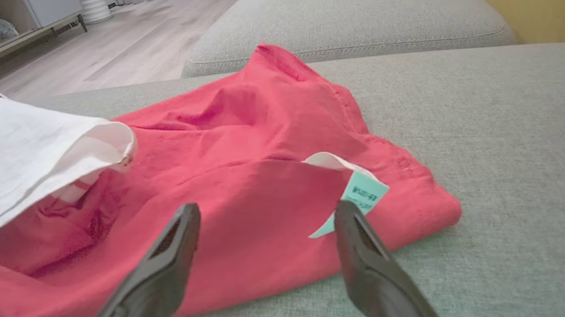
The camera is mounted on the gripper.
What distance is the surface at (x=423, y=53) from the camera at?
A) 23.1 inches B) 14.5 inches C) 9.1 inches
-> B) 14.5 inches
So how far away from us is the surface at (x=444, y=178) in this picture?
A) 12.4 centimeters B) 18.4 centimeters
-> B) 18.4 centimeters
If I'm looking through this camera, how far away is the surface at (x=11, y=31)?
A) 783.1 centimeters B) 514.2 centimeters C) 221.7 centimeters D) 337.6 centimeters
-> C) 221.7 centimeters
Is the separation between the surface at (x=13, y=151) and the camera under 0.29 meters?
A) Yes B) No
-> A) Yes
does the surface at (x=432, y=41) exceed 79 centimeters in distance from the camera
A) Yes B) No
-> B) No
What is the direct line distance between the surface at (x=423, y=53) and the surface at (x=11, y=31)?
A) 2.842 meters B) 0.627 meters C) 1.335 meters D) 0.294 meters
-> A) 2.842 meters
